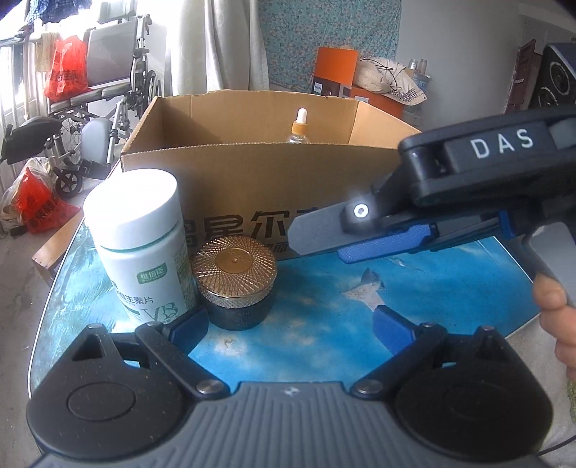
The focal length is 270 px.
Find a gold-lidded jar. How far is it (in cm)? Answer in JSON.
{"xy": [234, 270], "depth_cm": 17.6}
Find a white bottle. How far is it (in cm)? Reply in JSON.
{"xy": [133, 213], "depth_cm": 10.7}
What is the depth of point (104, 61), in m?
1.08
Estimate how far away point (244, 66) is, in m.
1.16
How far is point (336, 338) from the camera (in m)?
0.20
